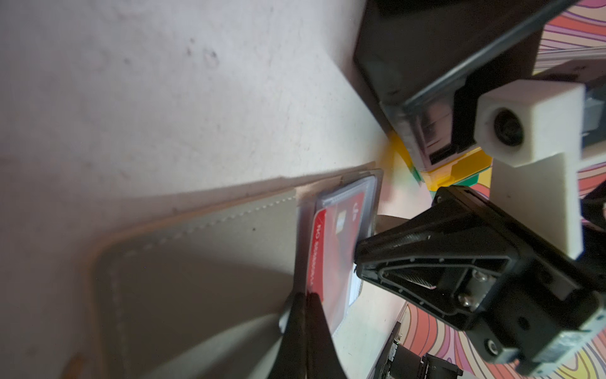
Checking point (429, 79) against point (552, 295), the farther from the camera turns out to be point (552, 295).
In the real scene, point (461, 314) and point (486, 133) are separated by 10.8 centimeters, point to point.
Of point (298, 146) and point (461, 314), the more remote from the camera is point (461, 314).
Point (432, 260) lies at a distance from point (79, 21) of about 16.2 centimeters.
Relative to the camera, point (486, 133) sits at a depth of 11.6 centimeters.
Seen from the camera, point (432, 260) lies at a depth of 12.9 centimeters.
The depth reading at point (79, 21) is 3.3 centimeters.
